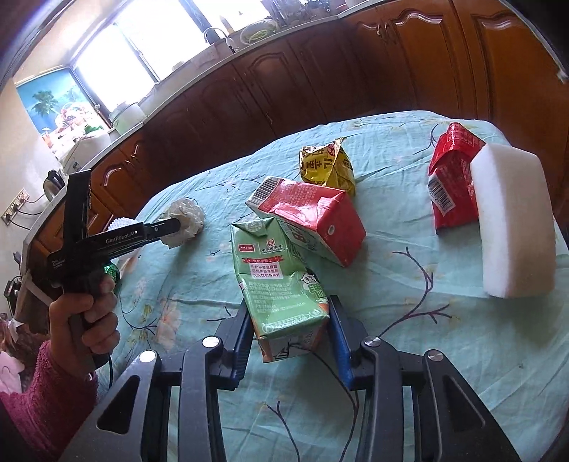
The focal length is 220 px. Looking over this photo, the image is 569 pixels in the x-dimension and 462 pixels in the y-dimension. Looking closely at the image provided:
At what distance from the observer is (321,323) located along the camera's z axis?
10.0cm

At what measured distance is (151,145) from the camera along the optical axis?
1.127 metres

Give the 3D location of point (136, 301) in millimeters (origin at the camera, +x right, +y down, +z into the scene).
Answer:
(-224, 84, 257)

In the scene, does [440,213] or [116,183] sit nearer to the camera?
[440,213]

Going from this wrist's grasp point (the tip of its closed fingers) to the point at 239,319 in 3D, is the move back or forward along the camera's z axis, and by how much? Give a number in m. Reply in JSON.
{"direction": "back", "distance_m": 0.032}

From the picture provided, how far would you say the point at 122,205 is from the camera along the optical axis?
0.811 m

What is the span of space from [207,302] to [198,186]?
283mm

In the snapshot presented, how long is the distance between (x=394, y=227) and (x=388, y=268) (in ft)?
0.115

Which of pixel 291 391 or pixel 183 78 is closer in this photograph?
pixel 291 391

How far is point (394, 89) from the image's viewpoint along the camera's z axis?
2.727 ft

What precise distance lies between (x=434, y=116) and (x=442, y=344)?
41.0 cm

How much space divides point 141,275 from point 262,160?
0.879 feet

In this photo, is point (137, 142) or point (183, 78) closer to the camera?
point (137, 142)

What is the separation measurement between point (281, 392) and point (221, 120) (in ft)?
4.763

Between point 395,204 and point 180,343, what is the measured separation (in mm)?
226

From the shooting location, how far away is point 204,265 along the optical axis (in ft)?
0.738

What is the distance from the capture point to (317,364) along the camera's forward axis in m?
0.116

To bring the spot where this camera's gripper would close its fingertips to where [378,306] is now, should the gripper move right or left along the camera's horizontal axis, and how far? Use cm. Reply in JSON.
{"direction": "right", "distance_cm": 5.3}

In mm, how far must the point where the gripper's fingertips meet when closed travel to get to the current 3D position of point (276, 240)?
40

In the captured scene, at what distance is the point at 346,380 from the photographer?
69 millimetres

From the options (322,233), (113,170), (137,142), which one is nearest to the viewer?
(322,233)

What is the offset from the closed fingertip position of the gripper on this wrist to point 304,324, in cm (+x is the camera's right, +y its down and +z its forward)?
(0.6, 0.0, -3.3)

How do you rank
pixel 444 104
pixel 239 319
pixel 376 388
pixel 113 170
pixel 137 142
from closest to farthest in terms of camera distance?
pixel 376 388
pixel 239 319
pixel 444 104
pixel 113 170
pixel 137 142

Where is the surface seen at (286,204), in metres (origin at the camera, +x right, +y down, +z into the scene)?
(-0.001, -0.027, 0.149)

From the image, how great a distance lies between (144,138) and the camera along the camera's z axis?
1.066m

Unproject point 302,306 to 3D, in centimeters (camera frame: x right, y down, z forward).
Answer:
(0.7, 3.0, 10.3)

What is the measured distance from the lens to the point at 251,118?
1.214 meters
